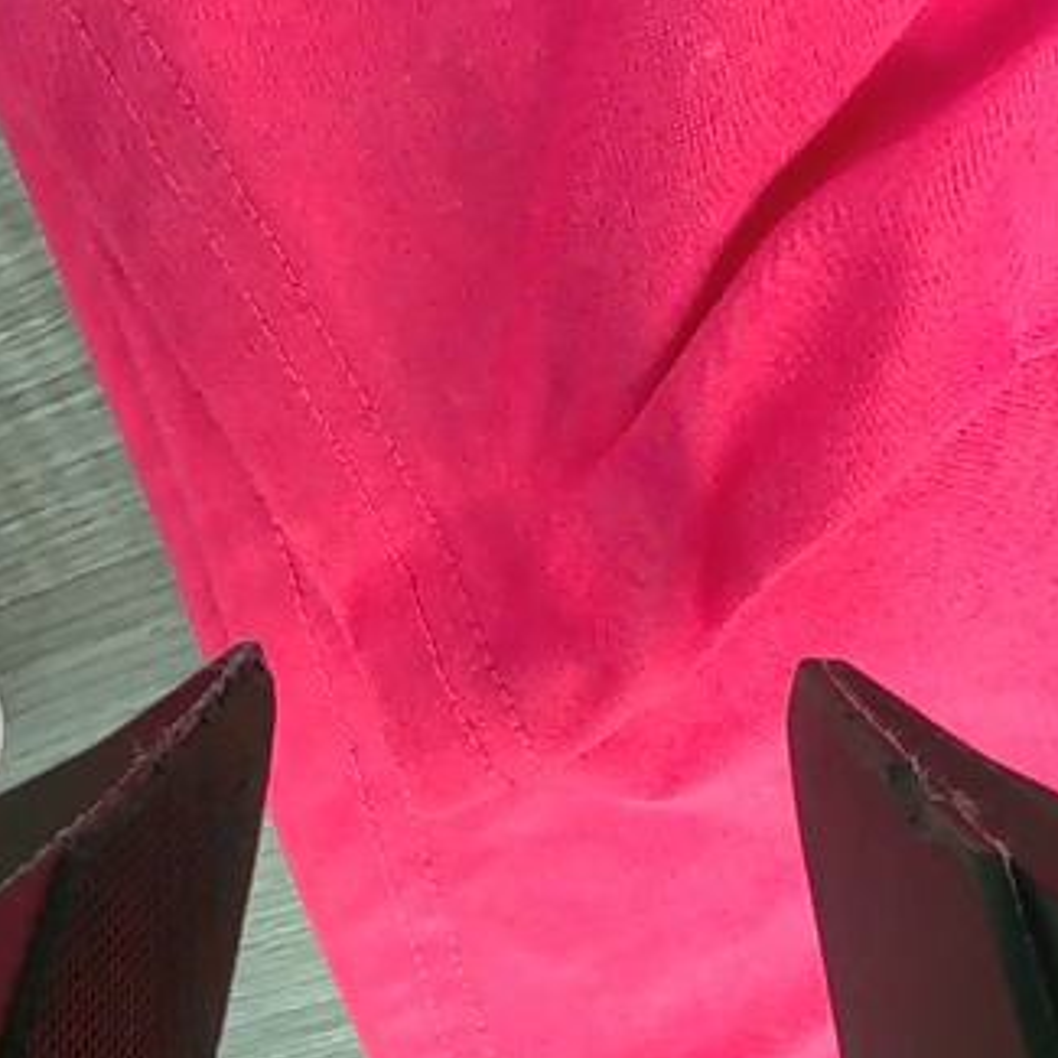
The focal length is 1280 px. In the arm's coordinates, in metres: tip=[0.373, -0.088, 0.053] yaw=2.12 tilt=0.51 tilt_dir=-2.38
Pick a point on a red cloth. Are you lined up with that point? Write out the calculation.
Red cloth: at (961, 213)
Where the gripper would land: (570, 569)
Offset right in the image ~ 0.046 m
Offset up in the image ~ 0.052 m
Image right, in the arm's axes = (cos(yaw), sin(yaw)) = (cos(2.12), sin(2.12)) = (-0.522, 0.853)
Image up, in the arm's axes = (-sin(yaw), cos(yaw)) = (-0.853, -0.522)
Move = offset right * image right + offset up * image up = 0.046 * (-0.522, 0.853) + 0.052 * (-0.853, -0.522) = (-0.068, 0.012) m
Goal = tip + move = (0.373, -0.088) + (-0.068, 0.012) = (0.305, -0.076) m
Length of the move = sqrt((-0.068)**2 + 0.012**2) = 0.069 m
Lined up (within 0.02 m)? 0.069 >= 0.02, so no
